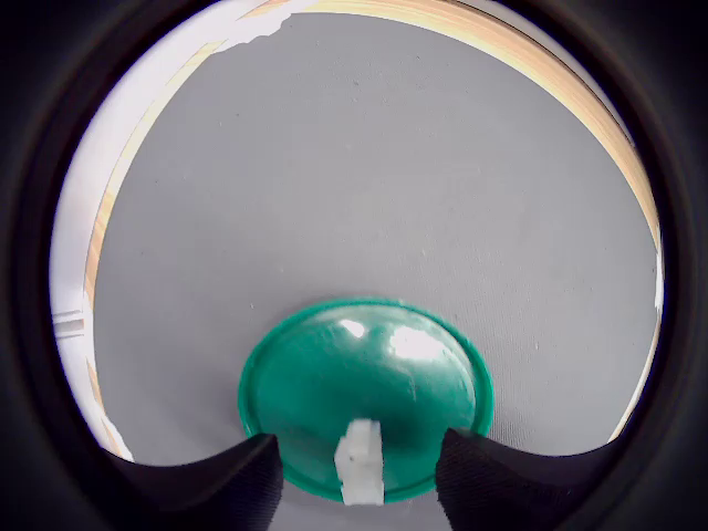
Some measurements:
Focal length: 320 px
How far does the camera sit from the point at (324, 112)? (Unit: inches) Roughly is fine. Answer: About 4 inches
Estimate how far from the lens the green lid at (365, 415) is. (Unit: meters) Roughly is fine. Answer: About 0.09 meters
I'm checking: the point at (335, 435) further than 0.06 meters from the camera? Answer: Yes
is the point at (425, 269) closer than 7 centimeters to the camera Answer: No
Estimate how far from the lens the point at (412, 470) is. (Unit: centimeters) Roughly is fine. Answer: About 9 centimeters
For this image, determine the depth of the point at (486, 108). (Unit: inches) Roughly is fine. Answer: About 4 inches
